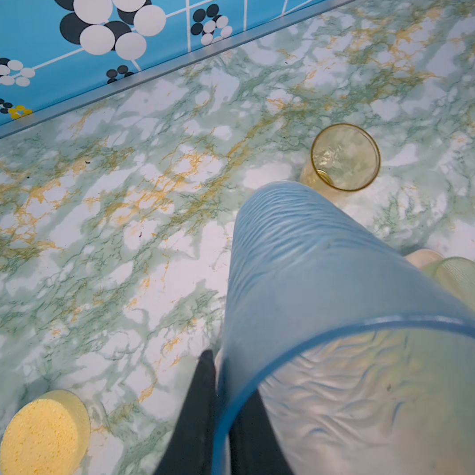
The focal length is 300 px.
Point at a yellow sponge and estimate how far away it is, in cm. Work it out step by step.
Position in the image: (47, 434)
Endpoints: (4, 435), (89, 435)
Size in the image = 89 − 4 = 85 px
Actual size ≈ 10.6 cm
Depth = focal length × actual size ÷ size in the image = 300 × 10.6 ÷ 85 = 37.4 cm
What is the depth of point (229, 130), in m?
0.525
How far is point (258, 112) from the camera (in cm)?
53.2
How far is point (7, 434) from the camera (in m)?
0.385
